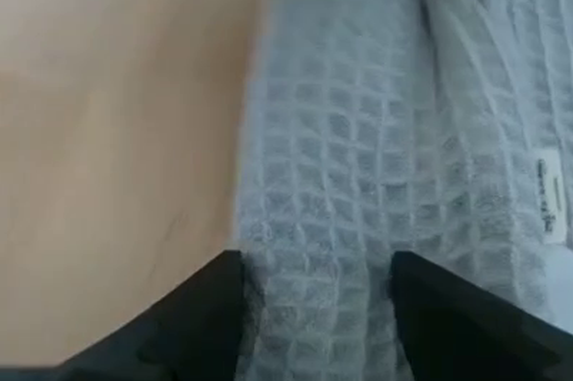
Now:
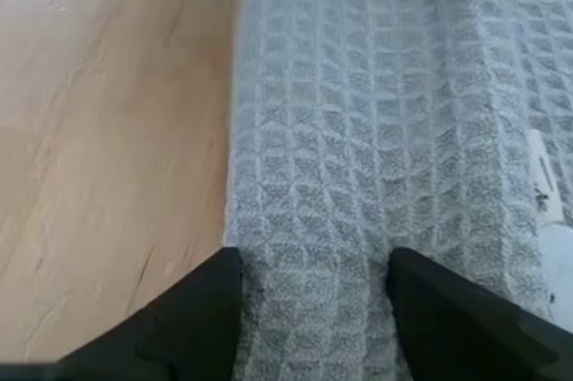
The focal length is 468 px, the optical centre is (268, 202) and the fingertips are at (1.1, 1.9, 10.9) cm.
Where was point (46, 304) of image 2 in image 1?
[61, 295]
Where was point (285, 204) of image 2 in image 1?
[287, 211]
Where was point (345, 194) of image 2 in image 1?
[346, 202]
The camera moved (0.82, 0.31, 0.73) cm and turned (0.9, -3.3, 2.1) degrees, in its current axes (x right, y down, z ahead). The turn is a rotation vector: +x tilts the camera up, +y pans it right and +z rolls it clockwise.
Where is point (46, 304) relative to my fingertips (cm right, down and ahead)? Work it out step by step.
Same point in image 1: (61, 295)
Lens distortion: small
Corrected for the turn = (61, 295) rotated by (-0.9, 3.3, -2.1) degrees = (95, 307)
Shift in x = 95 − 46 = 49 px
Pixels from centre = 95 − 268 = -173 px
Depth = (focal length × move right − pixels from centre × move ahead) ÷ shift = (468 × 0.82 − (-173) × 0.73) ÷ 49 = (383.76 − (-126.29)) ÷ 49 = 510.05 ÷ 49 = 10.4 cm
Right of the camera = (x − centre x) × depth ÷ focal length = (46 − 268) × 10.4 ÷ 468 = -4.9 cm
Down from the camera = (y − centre y) × depth ÷ focal length = (304 − 202) × 10.4 ÷ 468 = 2.3 cm
From the fingertips = (right, down, depth) − fingertips = (-4.9, 2.3, 10.4) − (1.1, 1.9, 10.9) = (-6.0, 0.4, -0.5) cm
Would the fingertips close on that exact spot? no
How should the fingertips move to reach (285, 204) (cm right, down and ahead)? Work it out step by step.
Same point in image 1: (287, 211)
Lens distortion: small
Corrected for the turn = (287, 211) rotated by (-0.9, 3.3, -2.1) degrees = (315, 217)
Shift in x = 315 − 285 = 30 px
Pixels from centre = 315 − 268 = 47 px
Depth = (focal length × move right − pixels from centre × move ahead) ÷ shift = (468 × 0.82 − 47 × 0.73) ÷ 30 = (383.76 − 34.31) ÷ 30 = 349.45 ÷ 30 = 11.6 cm
Right of the camera = (x − centre x) × depth ÷ focal length = (285 − 268) × 11.6 ÷ 468 = 0.4 cm
Down from the camera = (y − centre y) × depth ÷ focal length = (204 − 202) × 11.6 ÷ 468 = 0.0 cm
From the fingertips = (right, down, depth) − fingertips = (0.4, 0.0, 11.6) − (1.1, 1.9, 10.9) = (-0.7, -1.9, 0.7) cm
Would the fingertips close on that exact spot? maybe
